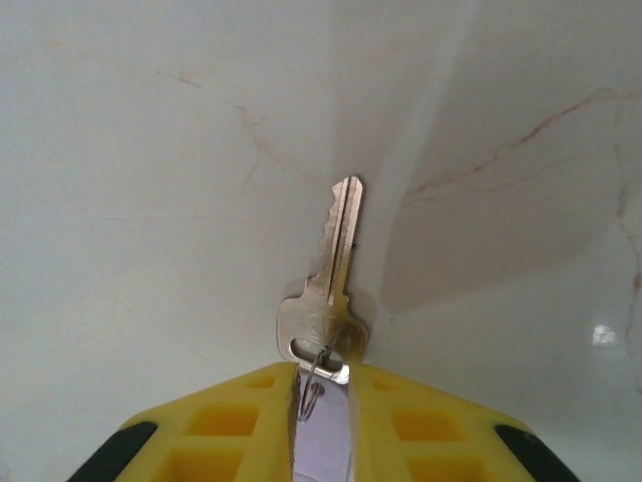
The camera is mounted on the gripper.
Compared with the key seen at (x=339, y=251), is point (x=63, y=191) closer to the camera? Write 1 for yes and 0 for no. 0
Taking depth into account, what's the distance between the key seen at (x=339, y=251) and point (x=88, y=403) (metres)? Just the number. 0.124
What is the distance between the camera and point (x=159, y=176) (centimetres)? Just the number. 10.8
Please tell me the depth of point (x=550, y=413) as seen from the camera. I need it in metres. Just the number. 0.086
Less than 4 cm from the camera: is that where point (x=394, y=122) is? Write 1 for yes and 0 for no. 0
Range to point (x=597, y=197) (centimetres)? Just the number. 7.2
